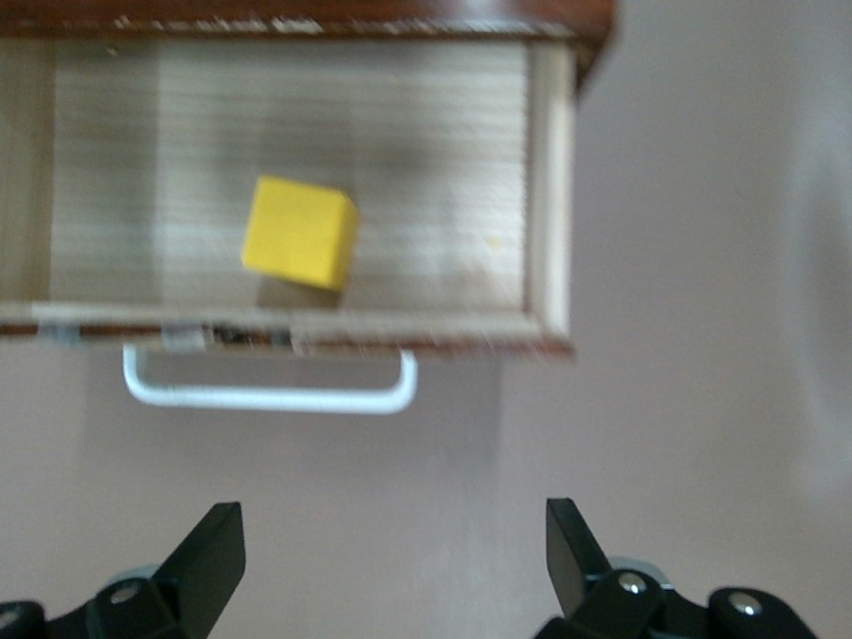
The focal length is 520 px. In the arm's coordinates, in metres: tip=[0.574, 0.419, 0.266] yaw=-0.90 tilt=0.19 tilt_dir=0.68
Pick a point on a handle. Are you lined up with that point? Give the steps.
Handle: pixel (392, 400)
Spot straight below the gripper: (414, 416)
Offset right in the picture ≈ -0.009 m
Offset up in the picture ≈ 0.025 m
Picture right, in the arm's axes = (cos(yaw), sin(yaw)) = (cos(-0.90), sin(-0.90)) = (0.622, -0.783)
Picture up, in the arm's axes = (-sin(yaw), cos(yaw)) = (0.783, 0.622)
Move = offset right × picture right + offset up × picture up = -0.009 × (0.622, -0.783) + 0.025 × (0.783, 0.622) = (0.014, 0.023) m
Target = tip + move = (0.574, 0.419) + (0.014, 0.023) = (0.588, 0.442) m
Length of the move = √(0.014² + 0.023²) = 0.027 m
Lined up (within 0.02 m)? 0.027 ≥ 0.02, so no
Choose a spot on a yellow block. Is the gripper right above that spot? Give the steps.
Yellow block: pixel (302, 225)
Spot straight below the gripper: (414, 416)
Offset right in the picture ≈ -0.053 m
Offset up in the picture ≈ 0.118 m
Picture right, in the arm's axes = (cos(yaw), sin(yaw)) = (cos(-0.90), sin(-0.90)) = (0.622, -0.783)
Picture up, in the arm's axes = (-sin(yaw), cos(yaw)) = (0.783, 0.622)
Move = offset right × picture right + offset up × picture up = -0.053 × (0.622, -0.783) + 0.118 × (0.783, 0.622) = (0.059, 0.115) m
Target = tip + move = (0.574, 0.419) + (0.059, 0.115) = (0.633, 0.534) m
Length of the move = √(0.059² + 0.115²) = 0.129 m
Lined up (within 0.02 m)? 0.129 ≥ 0.02, so no
